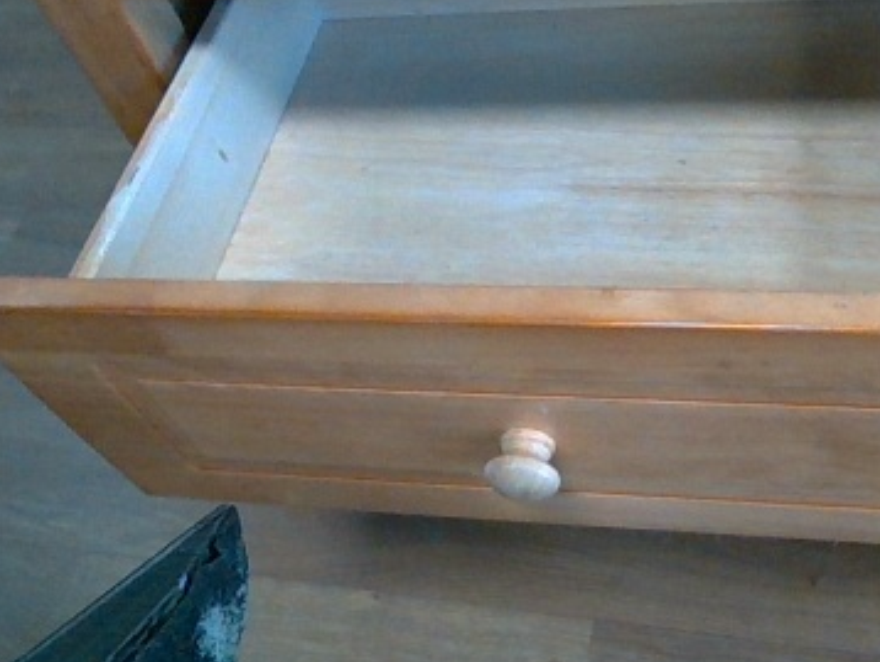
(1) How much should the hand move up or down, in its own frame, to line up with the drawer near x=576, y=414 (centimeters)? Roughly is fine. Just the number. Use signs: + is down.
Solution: 12
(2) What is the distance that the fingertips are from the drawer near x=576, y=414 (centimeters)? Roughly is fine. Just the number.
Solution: 22
